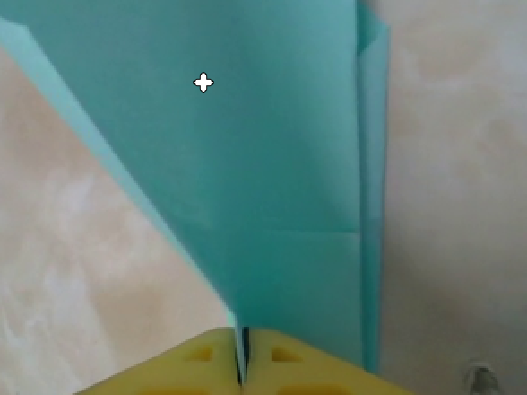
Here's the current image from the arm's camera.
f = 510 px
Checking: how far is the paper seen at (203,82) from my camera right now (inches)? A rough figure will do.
Around 5in.

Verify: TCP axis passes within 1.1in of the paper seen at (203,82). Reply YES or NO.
NO

